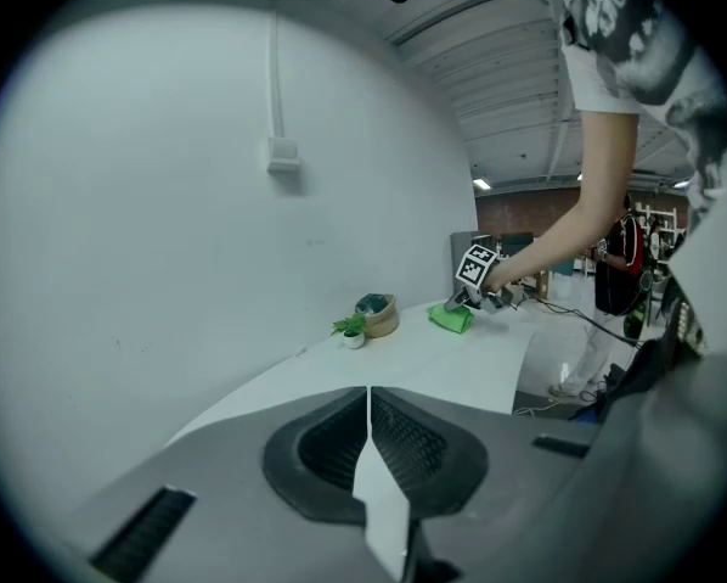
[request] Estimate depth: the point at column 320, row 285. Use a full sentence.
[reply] The estimated depth of the point at column 320, row 285 from the camera is 577 millimetres.
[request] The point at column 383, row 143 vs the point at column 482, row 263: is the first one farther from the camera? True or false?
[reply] True
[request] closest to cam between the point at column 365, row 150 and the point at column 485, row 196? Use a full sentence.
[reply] Between the point at column 365, row 150 and the point at column 485, row 196, the lens is nearest to the point at column 365, row 150.
